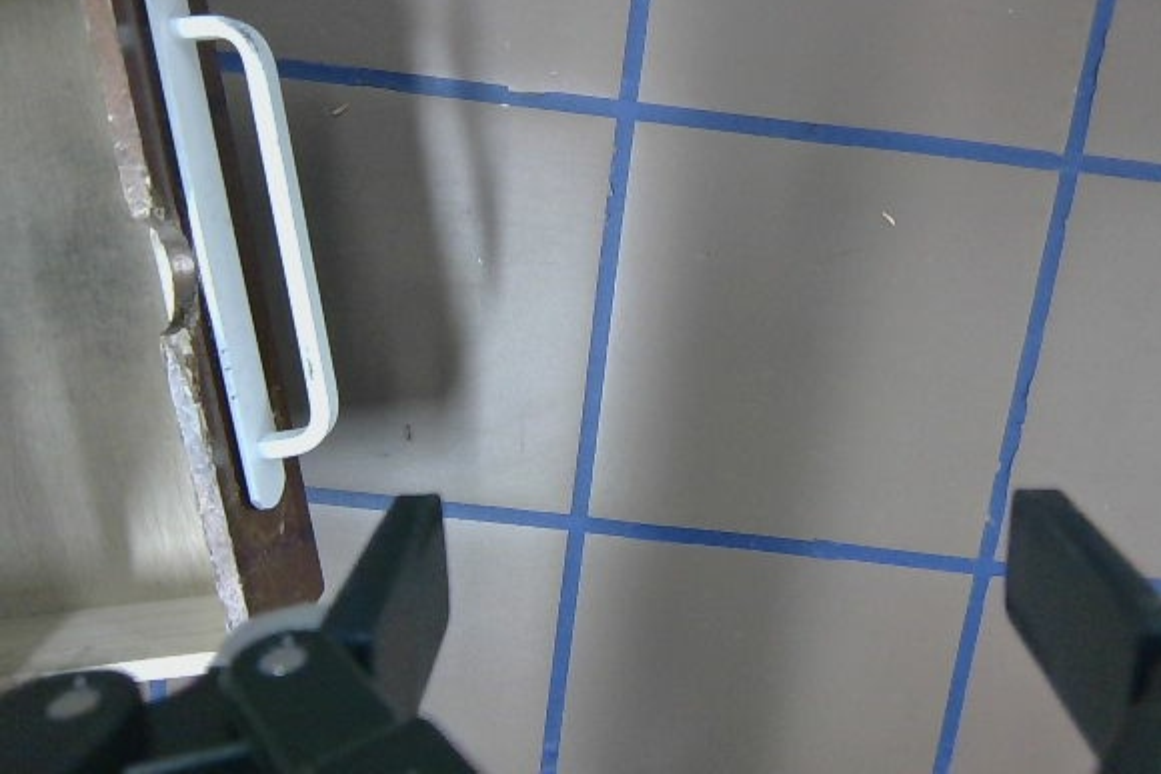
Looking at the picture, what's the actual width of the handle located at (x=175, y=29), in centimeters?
4.4 centimeters.

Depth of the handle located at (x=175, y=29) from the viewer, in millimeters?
342 millimeters.

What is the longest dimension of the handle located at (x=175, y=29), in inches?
6.7 inches.

